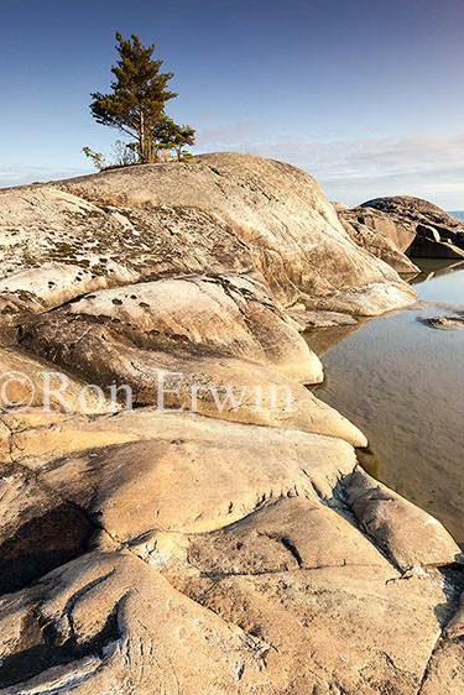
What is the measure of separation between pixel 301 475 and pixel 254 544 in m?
2.04

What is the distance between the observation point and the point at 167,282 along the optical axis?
11.4 meters

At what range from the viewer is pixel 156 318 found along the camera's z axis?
10202mm

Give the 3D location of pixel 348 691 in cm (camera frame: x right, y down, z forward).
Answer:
(96, 288, 342)

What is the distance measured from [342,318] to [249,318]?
8693mm

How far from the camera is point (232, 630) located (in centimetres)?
367

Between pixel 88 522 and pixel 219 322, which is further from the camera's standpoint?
pixel 219 322

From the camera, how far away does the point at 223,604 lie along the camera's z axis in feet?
13.1

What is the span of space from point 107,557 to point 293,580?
206 centimetres

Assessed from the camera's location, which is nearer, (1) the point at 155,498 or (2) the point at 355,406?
(1) the point at 155,498

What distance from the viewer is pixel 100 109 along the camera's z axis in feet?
98.0

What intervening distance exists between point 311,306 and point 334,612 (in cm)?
1671

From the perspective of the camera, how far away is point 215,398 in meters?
8.80

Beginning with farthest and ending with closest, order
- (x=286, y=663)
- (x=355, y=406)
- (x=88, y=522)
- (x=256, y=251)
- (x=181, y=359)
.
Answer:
(x=256, y=251), (x=355, y=406), (x=181, y=359), (x=88, y=522), (x=286, y=663)

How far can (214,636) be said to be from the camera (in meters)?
3.54

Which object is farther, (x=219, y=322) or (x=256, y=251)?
(x=256, y=251)

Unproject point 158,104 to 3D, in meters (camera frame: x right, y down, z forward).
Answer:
(-5.84, -19.40, 30.50)

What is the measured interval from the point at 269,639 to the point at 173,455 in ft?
9.75

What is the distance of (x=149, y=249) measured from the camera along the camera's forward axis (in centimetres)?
1335

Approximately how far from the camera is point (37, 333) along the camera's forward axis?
28.4 feet

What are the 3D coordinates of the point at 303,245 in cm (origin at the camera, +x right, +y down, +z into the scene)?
(380, -551, 2113)

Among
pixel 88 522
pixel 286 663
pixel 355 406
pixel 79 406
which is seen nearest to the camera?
pixel 286 663

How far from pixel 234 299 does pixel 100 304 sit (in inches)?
163
